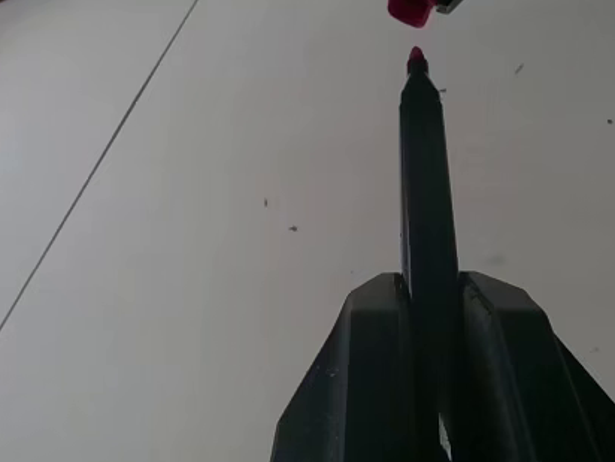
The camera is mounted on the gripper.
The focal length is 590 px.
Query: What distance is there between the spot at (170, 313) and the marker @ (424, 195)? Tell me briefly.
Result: roughly 0.13 m
